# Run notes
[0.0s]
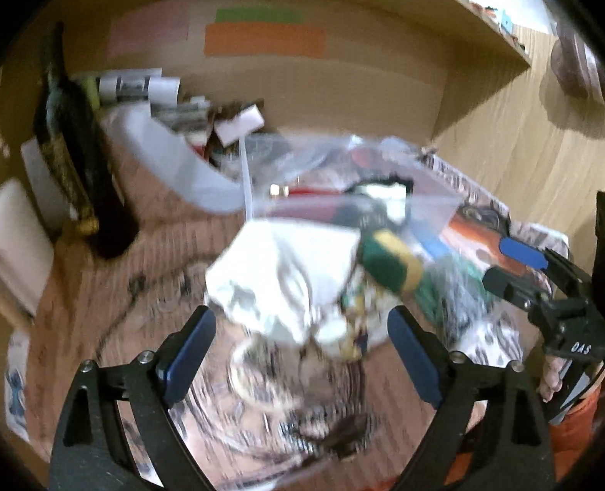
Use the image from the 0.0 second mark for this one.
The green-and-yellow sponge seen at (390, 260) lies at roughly 0.20 m from the camera.
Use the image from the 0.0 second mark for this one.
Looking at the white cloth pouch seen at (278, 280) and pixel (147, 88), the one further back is pixel (147, 88).
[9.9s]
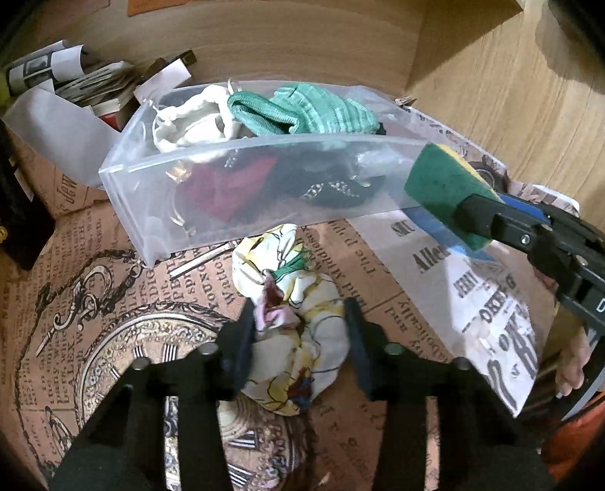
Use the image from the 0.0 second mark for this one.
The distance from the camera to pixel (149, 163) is 0.23 m.
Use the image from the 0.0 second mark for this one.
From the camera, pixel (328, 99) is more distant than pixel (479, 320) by 0.19 m.
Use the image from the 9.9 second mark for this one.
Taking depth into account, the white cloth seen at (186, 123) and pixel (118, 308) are 0.15 m apart.
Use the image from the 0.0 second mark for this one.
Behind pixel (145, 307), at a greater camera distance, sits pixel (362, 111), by 0.25 m.
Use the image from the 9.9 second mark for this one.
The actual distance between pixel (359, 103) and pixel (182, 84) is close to 0.21 m.
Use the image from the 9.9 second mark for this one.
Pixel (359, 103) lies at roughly 0.17 m from the camera.
